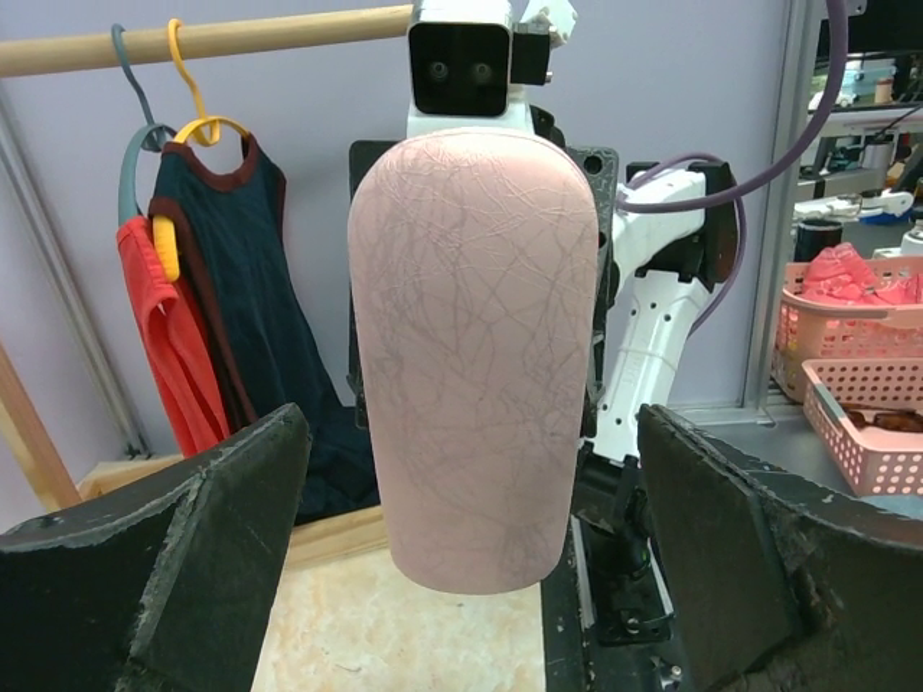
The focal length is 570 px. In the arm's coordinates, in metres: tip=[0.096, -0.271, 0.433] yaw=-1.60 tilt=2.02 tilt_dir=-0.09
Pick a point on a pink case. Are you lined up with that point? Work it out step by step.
Pink case: at (476, 229)
Where the gripper would land if lowered straight down: (472, 419)
Gap right in the picture ~ 0.007 m
Gap up in the picture ~ -0.007 m (as if seen from straight overhead; perspective puts the point's pixel above the landing spot)
Picture right, in the arm's axes = (cos(yaw), sin(yaw)) = (cos(-1.60), sin(-1.60)) = (-0.029, -1.000)
Picture up, in the arm's axes = (-sin(yaw), cos(yaw)) = (1.000, -0.029)
Move = gap right * picture right + gap up * picture up = 0.007 * (-0.029, -1.000) + (-0.007) * (1.000, -0.029) = (-0.007, -0.007) m
Target = tip + move = (0.096, -0.271) + (-0.007, -0.007) = (0.089, -0.278) m
Length of the move = sqrt((-0.007)**2 + (-0.007)**2) = 0.010 m
Lined up (within 0.02 m)? 0.010 < 0.02, so yes
